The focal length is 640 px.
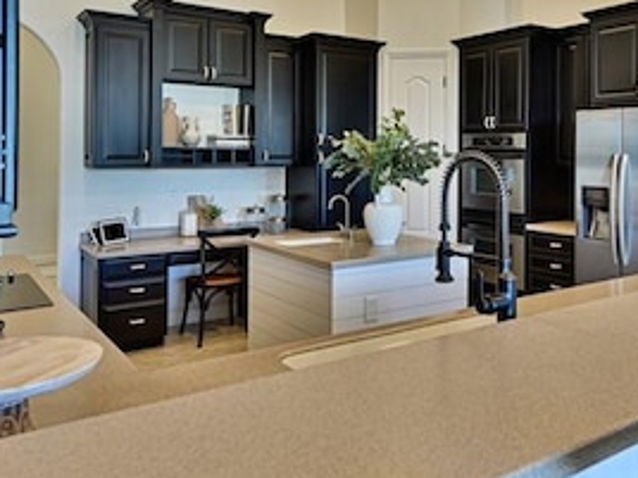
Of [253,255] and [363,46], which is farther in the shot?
[363,46]

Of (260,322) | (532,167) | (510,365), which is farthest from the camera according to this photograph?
(532,167)

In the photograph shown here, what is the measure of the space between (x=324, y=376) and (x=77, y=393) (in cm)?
69

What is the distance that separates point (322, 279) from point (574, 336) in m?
1.93

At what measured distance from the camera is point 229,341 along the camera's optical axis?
17.9ft

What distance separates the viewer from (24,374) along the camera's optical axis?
125 centimetres

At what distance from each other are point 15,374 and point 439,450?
79 centimetres

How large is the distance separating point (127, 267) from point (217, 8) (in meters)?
2.39

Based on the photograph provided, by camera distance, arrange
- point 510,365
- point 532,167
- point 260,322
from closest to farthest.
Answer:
point 510,365 → point 260,322 → point 532,167

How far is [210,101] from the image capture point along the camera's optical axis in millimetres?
5874

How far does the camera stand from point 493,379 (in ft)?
3.61

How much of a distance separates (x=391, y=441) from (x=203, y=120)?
5271 millimetres

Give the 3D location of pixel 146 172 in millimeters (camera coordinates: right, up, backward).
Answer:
(-1411, 608, -5750)

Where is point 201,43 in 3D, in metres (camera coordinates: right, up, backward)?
(-0.93, 1.63, -5.35)

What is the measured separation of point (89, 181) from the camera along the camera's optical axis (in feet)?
18.2

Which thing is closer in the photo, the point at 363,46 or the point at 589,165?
the point at 589,165

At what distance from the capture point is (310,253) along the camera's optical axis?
3404 millimetres

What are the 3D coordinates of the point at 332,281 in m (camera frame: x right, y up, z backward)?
(0.09, -0.18, -3.09)

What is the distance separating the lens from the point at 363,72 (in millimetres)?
5847

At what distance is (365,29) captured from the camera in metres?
6.10

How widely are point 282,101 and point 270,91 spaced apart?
14cm

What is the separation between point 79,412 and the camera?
4.74 ft

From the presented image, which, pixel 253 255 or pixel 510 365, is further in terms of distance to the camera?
pixel 253 255
